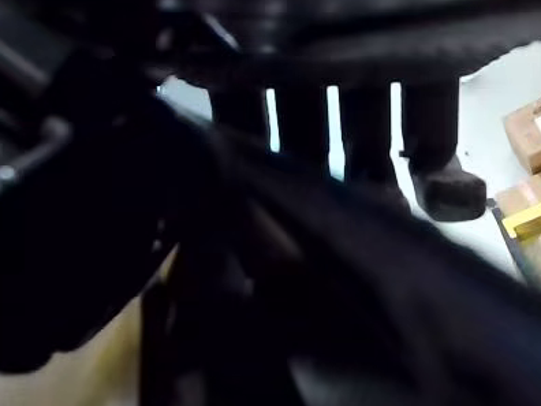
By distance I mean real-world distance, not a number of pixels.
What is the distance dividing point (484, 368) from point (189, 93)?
7.7 centimetres

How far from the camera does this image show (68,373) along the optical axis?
65mm

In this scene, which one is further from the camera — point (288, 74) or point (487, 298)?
point (288, 74)

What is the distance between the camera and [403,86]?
93mm

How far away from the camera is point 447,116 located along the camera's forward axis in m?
0.10

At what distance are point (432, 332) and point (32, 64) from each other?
6.0 centimetres

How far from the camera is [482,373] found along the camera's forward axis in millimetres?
45

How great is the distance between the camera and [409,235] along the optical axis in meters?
0.05

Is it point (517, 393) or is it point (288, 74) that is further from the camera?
point (288, 74)

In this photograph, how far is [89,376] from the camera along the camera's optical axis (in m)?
0.07

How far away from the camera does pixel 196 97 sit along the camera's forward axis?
0.10 meters

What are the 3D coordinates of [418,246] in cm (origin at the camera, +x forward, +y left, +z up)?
(5.3, -1.9, -0.6)

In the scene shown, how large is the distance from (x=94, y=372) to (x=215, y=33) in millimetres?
53

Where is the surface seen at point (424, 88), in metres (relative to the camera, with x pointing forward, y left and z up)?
(0.089, -0.034, 0.026)

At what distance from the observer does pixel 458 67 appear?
6.8 cm

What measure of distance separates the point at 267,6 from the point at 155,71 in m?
0.02

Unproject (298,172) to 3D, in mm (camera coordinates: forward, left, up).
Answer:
(65, -4, 5)

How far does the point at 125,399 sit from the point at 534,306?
5.6 centimetres

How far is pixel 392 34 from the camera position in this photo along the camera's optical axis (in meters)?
0.06

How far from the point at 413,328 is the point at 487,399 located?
0.01 metres
